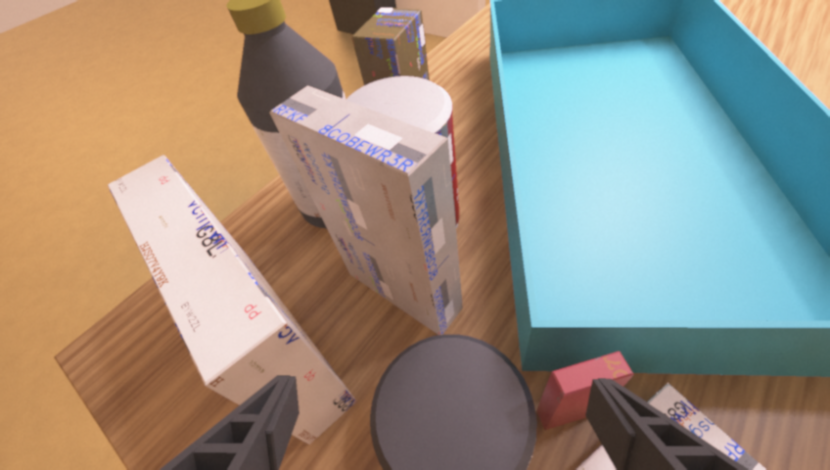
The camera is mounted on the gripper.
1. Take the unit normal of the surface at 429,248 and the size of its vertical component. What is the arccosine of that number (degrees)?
Approx. 90 degrees
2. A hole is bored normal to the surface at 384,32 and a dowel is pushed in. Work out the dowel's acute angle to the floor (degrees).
Approx. 90 degrees
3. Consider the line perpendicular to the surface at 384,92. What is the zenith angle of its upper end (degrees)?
Approx. 0 degrees
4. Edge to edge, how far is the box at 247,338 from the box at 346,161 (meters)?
Approx. 0.051 m
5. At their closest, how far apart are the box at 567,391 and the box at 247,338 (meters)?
Approx. 0.107 m
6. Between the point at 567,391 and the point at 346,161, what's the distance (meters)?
Approx. 0.137 m
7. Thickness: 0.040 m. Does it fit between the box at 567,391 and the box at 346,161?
Yes
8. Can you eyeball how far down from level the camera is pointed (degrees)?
Approx. 51 degrees
